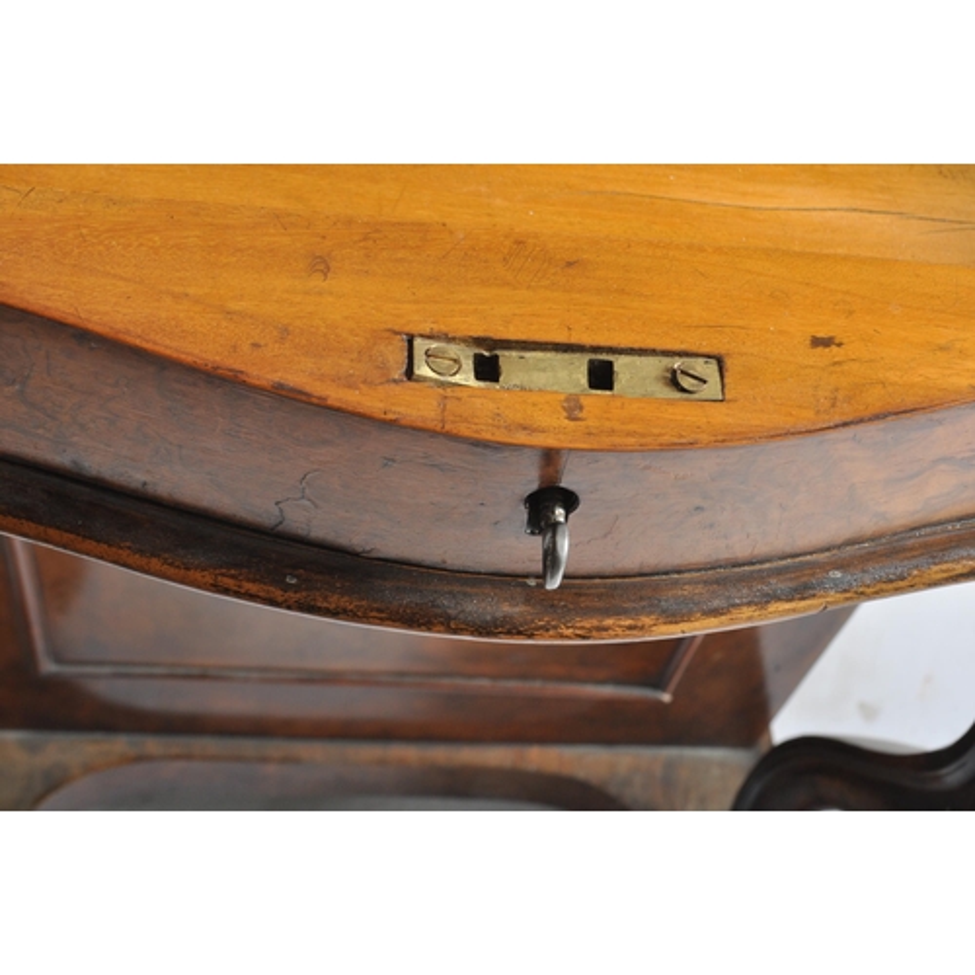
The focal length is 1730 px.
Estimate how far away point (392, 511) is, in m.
0.469
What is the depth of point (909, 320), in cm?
45.9
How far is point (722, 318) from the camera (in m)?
0.451
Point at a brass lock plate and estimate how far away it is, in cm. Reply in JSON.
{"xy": [568, 371], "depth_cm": 43.2}
